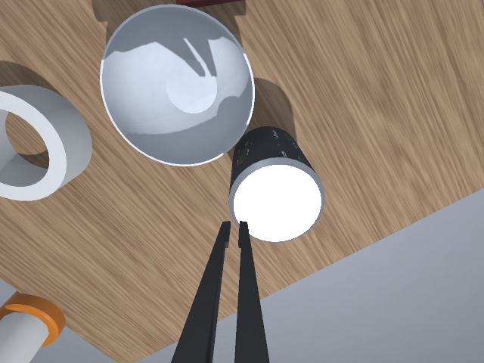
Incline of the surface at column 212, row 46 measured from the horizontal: 50 degrees
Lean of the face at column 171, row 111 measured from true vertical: 51 degrees
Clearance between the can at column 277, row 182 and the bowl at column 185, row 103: 1.0 cm
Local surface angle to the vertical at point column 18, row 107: 90 degrees
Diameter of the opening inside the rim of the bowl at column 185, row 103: 11.9 cm
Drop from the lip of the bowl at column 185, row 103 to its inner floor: 6.2 cm
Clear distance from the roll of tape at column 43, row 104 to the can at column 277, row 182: 15.6 cm
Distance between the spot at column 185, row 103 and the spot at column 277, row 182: 14.2 cm
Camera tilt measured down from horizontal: 66 degrees
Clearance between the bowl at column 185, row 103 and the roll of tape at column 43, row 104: 6.2 cm
